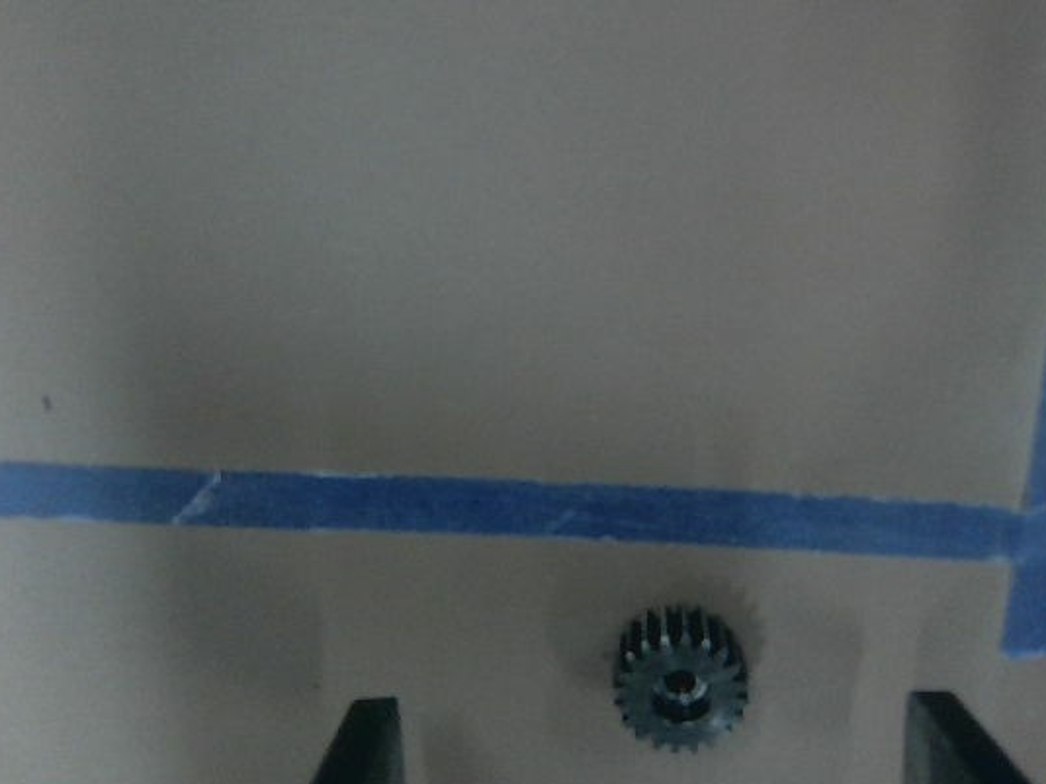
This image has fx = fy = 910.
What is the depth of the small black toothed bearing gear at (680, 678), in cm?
14.3
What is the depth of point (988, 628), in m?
0.151
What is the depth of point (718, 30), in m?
0.131
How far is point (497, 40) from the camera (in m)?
0.133
